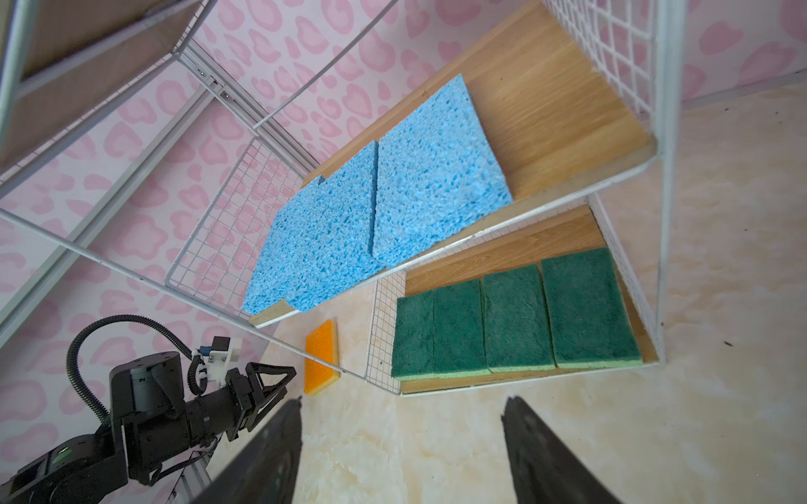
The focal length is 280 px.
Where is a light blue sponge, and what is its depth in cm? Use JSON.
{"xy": [273, 275], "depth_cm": 23.1}
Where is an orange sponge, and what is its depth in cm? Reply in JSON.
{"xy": [320, 342], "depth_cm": 54.9}
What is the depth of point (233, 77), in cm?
67.5
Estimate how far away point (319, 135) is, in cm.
74.3
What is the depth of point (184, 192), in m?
0.64
